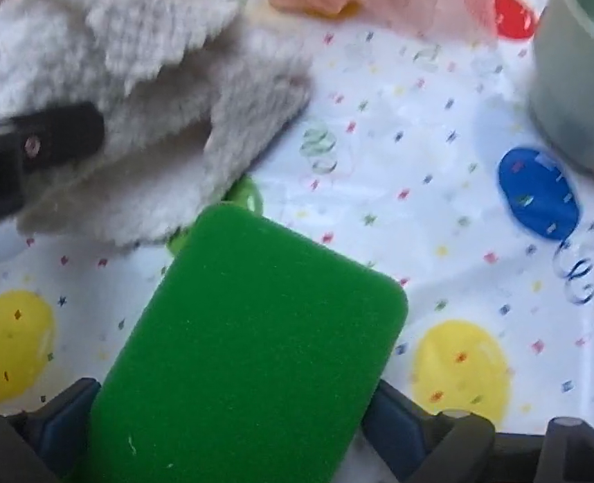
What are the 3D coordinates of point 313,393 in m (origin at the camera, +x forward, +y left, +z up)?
(0.127, -0.005, -0.038)

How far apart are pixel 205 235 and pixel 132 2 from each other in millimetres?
76

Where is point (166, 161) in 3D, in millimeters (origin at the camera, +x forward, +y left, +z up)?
(195, 50, 31)

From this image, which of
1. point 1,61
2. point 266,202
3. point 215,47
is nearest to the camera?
point 1,61

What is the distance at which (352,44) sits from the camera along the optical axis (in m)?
0.238

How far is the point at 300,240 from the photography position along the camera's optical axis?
0.458ft

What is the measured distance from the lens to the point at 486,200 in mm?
201

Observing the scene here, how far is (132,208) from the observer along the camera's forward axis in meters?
0.189

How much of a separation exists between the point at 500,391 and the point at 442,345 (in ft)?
0.092

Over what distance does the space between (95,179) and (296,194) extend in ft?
0.256

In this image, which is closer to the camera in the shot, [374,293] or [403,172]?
[374,293]

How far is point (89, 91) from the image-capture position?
14.4 cm

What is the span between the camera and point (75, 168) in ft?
0.488

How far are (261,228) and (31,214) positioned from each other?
76 mm

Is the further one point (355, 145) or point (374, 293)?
point (355, 145)

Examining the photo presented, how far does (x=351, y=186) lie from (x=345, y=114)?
0.036 metres

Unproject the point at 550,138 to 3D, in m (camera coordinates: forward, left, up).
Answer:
(0.210, -0.115, 0.047)

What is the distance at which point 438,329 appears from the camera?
0.181 m

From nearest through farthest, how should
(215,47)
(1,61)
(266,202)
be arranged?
1. (1,61)
2. (215,47)
3. (266,202)

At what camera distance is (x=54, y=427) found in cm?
10.2

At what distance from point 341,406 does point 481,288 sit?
87mm

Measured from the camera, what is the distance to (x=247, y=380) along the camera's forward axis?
126 millimetres

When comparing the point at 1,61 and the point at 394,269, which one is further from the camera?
the point at 394,269
